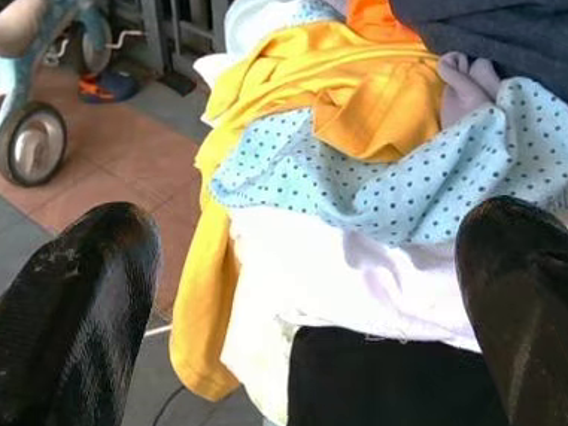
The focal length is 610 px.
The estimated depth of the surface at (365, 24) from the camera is 376 mm.
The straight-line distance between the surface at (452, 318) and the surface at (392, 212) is 47 mm.
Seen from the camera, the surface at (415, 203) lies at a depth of 229 mm.
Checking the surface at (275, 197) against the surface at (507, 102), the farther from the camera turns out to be the surface at (275, 197).
